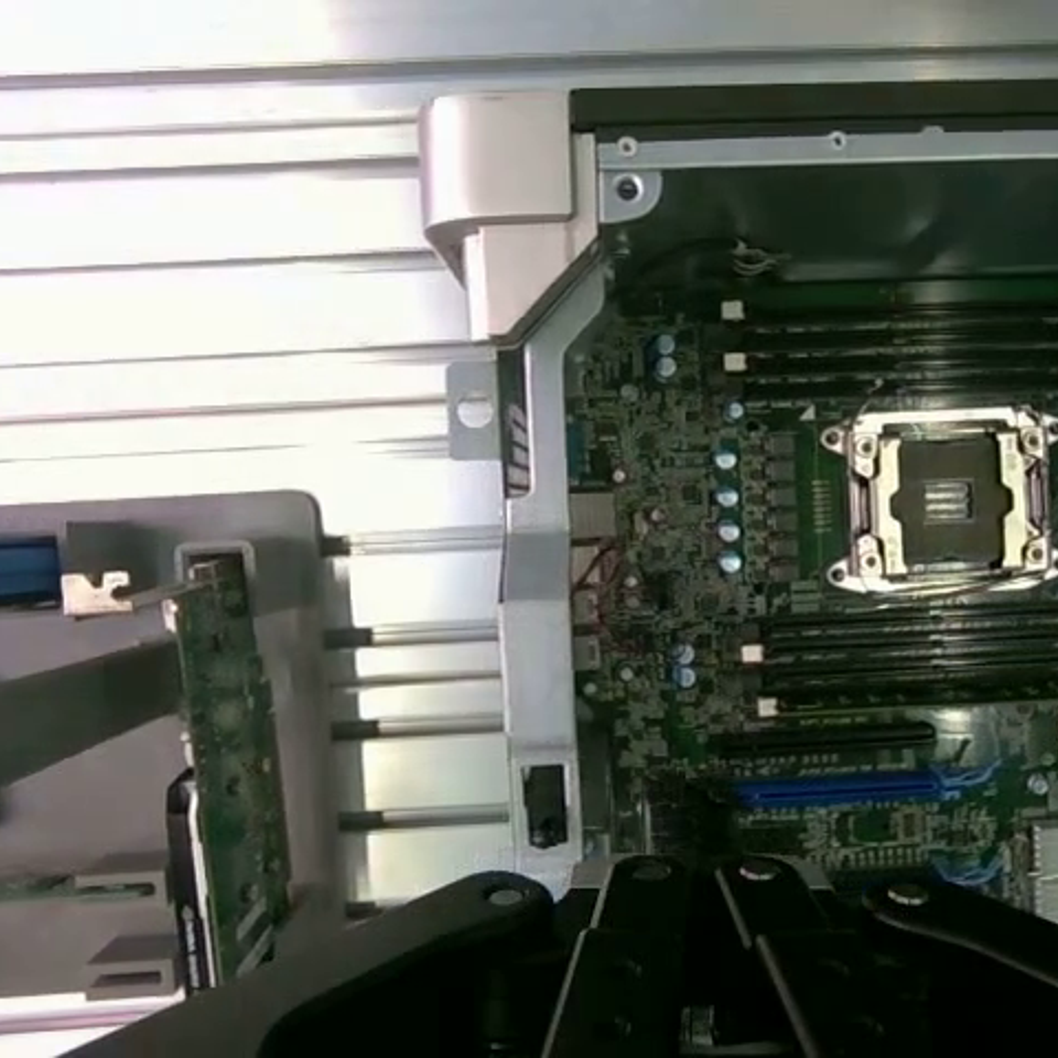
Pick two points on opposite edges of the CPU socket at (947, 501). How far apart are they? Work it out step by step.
Real size ≈ 8.2 cm
Opposite edges: (850, 506), (1048, 497)
Size in pixels = sqrt((1048 - 850)^2 + (506 - 497)^2) = 198 px
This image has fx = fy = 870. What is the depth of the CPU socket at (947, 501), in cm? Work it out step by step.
Distance from the camera = focal length * real size / size in pixels = 870 * 8.2 / 198 = 36.0 cm
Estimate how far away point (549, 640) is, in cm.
20.5
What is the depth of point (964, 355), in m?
0.354
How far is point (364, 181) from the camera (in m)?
0.365
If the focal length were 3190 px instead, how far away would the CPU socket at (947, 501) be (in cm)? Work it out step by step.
Distance from the camera = focal length * real size / size in pixels = 3190 * 8.2 / 198 = 132.1 cm
